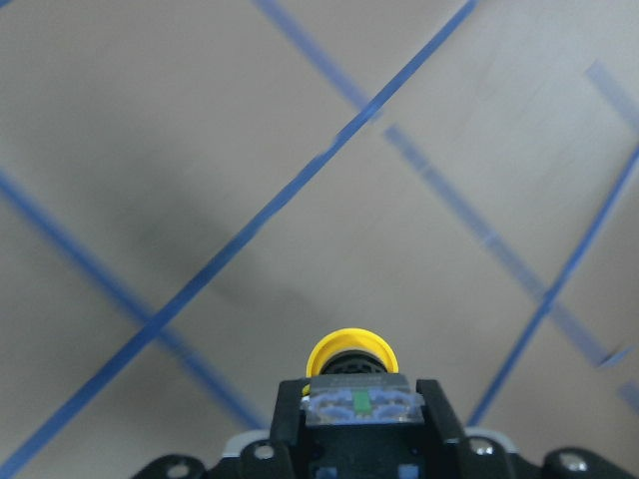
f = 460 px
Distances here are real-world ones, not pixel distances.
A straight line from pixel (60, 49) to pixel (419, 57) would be 0.302 m long.
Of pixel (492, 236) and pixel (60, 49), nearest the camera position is pixel (60, 49).
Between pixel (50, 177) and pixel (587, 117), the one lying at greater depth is pixel (587, 117).
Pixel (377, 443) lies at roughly 0.125 m from the camera.
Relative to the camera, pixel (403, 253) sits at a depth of 0.391 m.
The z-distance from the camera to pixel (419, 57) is 0.436 m.
